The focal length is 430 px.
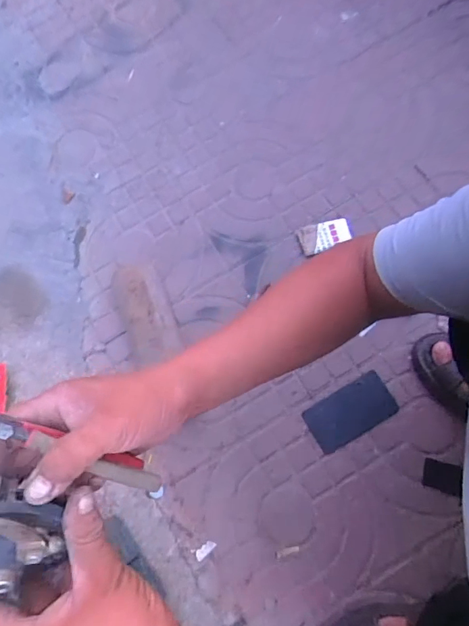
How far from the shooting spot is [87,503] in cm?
28.5

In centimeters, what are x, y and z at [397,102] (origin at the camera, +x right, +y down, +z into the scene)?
(37.0, -48.0, 97.7)

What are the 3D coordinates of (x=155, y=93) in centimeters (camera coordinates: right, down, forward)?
(-18.4, -51.4, 100.4)

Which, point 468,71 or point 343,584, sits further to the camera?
point 468,71

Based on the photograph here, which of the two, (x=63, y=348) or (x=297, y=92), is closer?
(x=63, y=348)

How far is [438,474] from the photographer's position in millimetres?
458

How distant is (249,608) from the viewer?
0.713m

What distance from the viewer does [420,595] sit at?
2.278ft

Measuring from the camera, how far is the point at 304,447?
0.772 metres

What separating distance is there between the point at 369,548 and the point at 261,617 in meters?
0.212

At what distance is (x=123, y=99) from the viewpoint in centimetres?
103.2

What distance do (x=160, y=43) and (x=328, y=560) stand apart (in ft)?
4.035

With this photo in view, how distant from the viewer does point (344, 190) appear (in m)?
0.920

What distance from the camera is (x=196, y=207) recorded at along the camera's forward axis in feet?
3.042

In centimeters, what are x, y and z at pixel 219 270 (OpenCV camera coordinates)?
(-3.2, -8.8, 89.3)

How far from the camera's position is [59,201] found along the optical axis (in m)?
0.964

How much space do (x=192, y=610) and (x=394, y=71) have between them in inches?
46.60

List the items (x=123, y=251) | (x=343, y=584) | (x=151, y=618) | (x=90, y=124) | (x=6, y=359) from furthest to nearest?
(x=90, y=124)
(x=123, y=251)
(x=6, y=359)
(x=343, y=584)
(x=151, y=618)

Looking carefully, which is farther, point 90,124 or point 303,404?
point 90,124

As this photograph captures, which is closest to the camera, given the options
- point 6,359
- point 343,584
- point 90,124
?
point 343,584

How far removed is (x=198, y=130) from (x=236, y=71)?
0.217 m

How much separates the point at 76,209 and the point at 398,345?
0.749 m

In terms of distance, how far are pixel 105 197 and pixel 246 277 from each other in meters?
0.368
